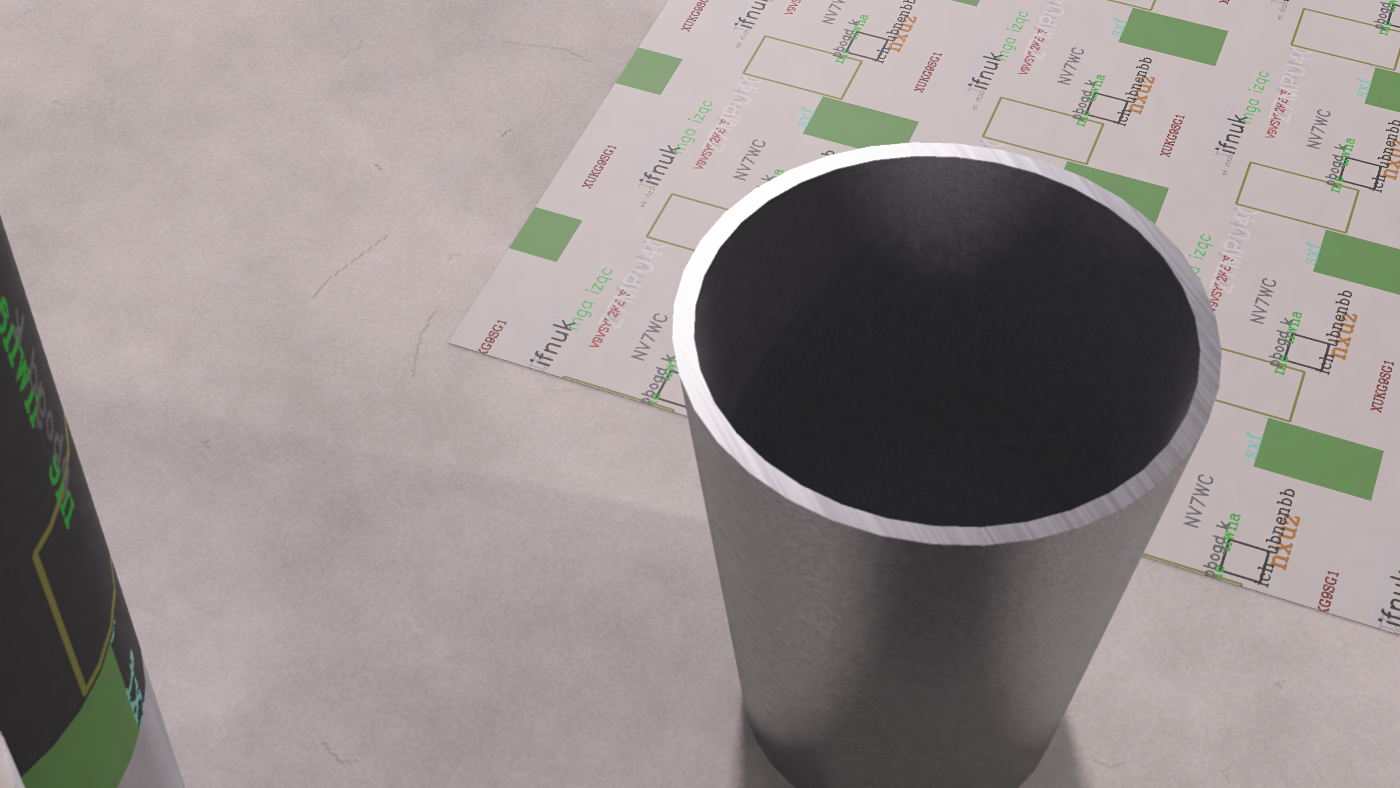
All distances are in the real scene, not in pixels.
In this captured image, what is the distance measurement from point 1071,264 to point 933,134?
0.142m

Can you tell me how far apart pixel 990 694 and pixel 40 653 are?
0.447 feet

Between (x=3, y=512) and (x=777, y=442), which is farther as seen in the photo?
(x=777, y=442)

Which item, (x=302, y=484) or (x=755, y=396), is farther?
(x=302, y=484)

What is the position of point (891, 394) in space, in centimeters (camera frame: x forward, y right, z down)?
(37.5, 3.2, 0.0)

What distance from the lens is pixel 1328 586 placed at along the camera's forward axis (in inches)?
15.87

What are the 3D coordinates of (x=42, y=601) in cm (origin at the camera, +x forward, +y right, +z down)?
(29.2, -8.6, 2.7)

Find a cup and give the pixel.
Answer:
(933, 410)

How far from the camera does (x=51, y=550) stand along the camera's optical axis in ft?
0.957

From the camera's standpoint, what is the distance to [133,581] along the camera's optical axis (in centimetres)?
40.3

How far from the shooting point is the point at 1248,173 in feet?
1.558

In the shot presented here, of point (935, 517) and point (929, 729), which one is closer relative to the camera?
point (929, 729)

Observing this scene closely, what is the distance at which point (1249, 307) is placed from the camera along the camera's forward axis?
0.449 m

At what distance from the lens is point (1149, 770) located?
378 millimetres

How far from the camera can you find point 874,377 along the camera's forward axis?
1.219 ft

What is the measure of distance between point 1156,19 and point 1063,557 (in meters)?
0.240

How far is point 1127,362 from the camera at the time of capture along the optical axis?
1.126 feet

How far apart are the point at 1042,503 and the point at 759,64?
0.523 ft
